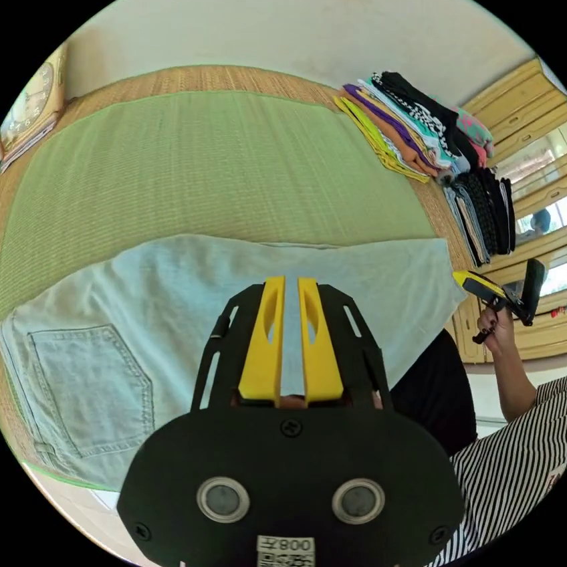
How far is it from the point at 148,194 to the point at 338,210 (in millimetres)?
380

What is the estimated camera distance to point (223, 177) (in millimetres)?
315

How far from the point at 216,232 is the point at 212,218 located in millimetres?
26

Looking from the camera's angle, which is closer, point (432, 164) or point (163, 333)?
point (163, 333)

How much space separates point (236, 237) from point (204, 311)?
0.427 feet

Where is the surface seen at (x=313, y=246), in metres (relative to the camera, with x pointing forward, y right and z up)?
(0.339, 0.055, 0.068)

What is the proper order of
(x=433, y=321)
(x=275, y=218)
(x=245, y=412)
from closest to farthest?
(x=245, y=412) < (x=275, y=218) < (x=433, y=321)

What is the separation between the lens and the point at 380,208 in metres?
0.447

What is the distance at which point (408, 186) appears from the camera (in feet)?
1.812

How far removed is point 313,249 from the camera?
0.327m

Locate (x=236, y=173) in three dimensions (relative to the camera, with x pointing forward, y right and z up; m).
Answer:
(0.325, -0.093, 0.212)

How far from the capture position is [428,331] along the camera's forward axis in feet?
1.325

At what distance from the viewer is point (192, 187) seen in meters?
0.291

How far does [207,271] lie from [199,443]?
228mm

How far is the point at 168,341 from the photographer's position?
21.7cm

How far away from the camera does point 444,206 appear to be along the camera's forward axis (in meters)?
0.668

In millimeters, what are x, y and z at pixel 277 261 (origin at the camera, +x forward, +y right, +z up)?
(293, -9, 35)

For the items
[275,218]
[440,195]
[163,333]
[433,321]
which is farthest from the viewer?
[440,195]

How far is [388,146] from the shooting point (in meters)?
0.504

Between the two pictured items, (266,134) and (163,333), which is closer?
(163,333)

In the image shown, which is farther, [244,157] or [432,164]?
[432,164]

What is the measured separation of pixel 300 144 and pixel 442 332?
0.656 meters

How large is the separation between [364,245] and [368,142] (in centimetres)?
46.6
